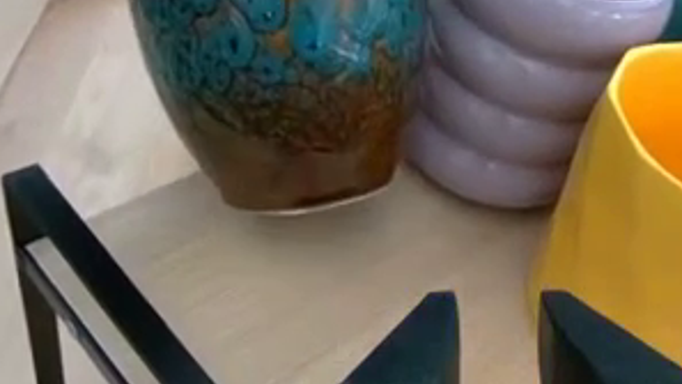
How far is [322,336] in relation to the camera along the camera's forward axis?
247mm

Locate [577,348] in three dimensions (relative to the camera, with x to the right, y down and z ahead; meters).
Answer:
(0.027, 0.018, 0.082)

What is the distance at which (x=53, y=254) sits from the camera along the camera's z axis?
23.9 cm

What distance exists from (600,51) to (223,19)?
0.128 m

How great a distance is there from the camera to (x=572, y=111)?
0.258 meters

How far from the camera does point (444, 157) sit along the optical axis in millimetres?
290

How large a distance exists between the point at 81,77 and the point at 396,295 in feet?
1.161

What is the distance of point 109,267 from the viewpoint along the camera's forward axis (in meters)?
0.221

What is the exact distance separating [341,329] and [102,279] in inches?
3.02

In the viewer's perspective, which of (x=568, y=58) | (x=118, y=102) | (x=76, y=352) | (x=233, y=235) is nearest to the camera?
(x=568, y=58)

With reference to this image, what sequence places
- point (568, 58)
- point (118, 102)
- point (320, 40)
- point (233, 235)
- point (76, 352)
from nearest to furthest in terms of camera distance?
1. point (320, 40)
2. point (568, 58)
3. point (233, 235)
4. point (76, 352)
5. point (118, 102)

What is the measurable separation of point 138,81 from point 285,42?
1.248ft

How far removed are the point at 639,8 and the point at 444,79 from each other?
7.4 centimetres

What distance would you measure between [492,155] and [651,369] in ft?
0.686

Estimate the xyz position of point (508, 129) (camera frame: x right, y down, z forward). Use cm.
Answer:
(6.3, -2.3, 27.0)

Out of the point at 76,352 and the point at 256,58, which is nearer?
the point at 256,58

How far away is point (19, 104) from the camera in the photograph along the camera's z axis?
50.6 centimetres

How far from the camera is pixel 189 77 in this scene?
195mm

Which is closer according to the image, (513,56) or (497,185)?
(513,56)

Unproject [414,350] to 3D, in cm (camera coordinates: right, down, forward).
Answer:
(0.8, 1.8, 8.3)

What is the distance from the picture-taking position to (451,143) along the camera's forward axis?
28.7 cm

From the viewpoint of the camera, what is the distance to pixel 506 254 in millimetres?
287

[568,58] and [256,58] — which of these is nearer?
[256,58]
